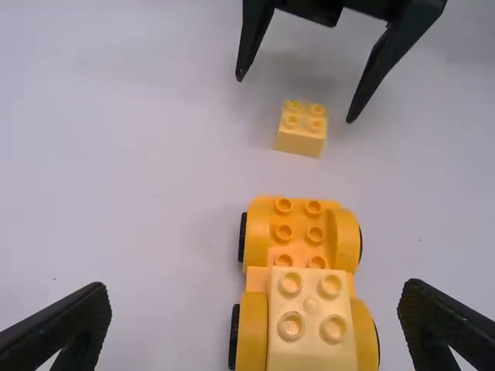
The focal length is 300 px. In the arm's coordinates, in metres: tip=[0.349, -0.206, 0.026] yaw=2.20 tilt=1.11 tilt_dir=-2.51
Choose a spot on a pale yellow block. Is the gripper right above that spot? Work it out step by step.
Pale yellow block: at (311, 352)
Spot straight below the gripper: (256, 323)
Gap right in the picture ≈ 0.020 m
Gap up in the picture ≈ -0.011 m
Picture right, in the arm's axes = (cos(yaw), sin(yaw)) = (cos(2.20), sin(2.20)) = (-0.589, 0.808)
Picture up, in the arm's axes = (-sin(yaw), cos(yaw)) = (-0.808, -0.589)
Move = gap right × picture right + gap up × picture up = 0.020 × (-0.589, 0.808) + (-0.011) × (-0.808, -0.589) = (-0.003, 0.023) m
Target = tip + move = (0.349, -0.206) + (-0.003, 0.023) = (0.346, -0.183) m
Length of the move = √((-0.003)² + 0.023²) = 0.023 m
Lined up (within 0.02 m)? 0.023 ≥ 0.02, so no
